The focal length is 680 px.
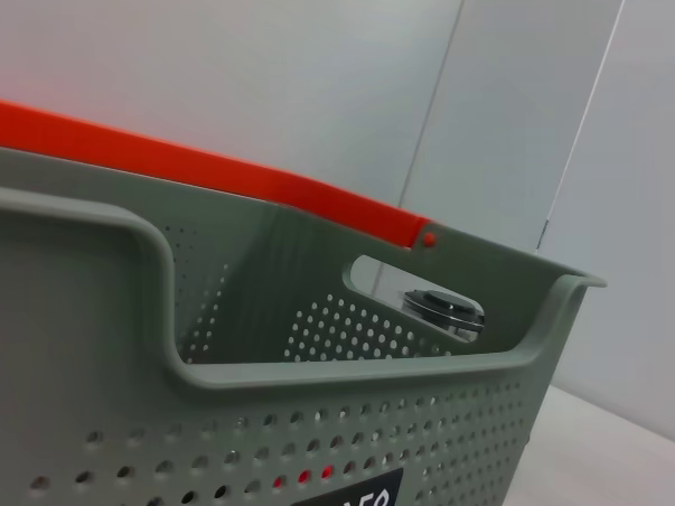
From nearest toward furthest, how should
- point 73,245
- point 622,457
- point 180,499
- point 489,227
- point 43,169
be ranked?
point 73,245, point 180,499, point 43,169, point 622,457, point 489,227

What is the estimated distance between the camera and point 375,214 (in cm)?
46.3

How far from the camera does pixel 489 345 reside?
401 millimetres

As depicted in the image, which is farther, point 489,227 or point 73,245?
point 489,227

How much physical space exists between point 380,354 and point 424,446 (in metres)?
0.20

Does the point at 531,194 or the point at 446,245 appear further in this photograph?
the point at 531,194

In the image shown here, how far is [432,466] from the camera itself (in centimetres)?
26.6

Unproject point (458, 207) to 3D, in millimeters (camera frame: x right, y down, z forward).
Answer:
(132, -50, 746)

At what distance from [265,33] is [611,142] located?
60.7 cm

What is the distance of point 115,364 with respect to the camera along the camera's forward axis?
0.15 metres

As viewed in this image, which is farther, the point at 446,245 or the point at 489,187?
the point at 489,187

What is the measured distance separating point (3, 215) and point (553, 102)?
0.82 meters

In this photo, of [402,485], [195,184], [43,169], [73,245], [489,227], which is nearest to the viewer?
[73,245]

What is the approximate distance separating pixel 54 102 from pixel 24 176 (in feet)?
0.16

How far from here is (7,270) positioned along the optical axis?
0.422ft

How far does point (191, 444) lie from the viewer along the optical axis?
0.571ft

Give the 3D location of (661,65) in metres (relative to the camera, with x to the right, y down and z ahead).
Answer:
(0.415, -0.241, 0.889)

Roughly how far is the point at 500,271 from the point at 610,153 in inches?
23.82

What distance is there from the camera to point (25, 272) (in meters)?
0.13

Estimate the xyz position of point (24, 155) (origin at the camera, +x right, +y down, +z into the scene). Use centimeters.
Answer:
(-16.8, -5.3, 36.8)

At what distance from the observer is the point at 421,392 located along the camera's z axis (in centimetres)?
24.1

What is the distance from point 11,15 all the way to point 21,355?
0.29m

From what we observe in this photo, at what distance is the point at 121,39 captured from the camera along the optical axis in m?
0.41
